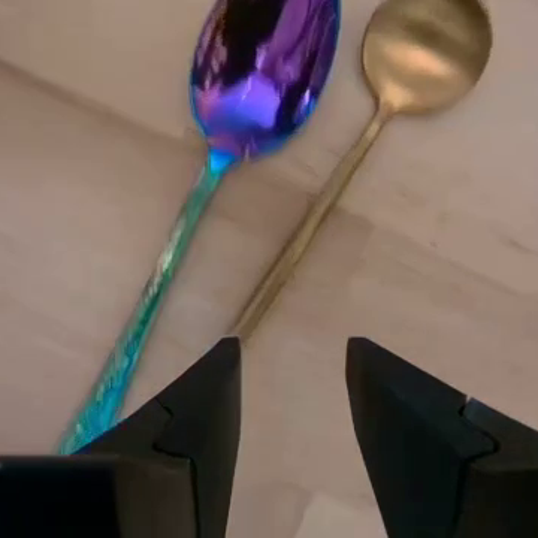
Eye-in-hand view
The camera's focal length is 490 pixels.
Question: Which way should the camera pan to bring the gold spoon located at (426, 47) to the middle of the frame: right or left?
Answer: Right

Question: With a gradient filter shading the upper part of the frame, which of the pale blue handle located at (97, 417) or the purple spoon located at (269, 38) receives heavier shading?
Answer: The purple spoon

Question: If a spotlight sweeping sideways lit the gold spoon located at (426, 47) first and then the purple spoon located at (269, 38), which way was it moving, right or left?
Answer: Left

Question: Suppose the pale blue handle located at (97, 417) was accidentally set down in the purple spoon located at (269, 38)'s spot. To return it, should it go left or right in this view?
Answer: Left

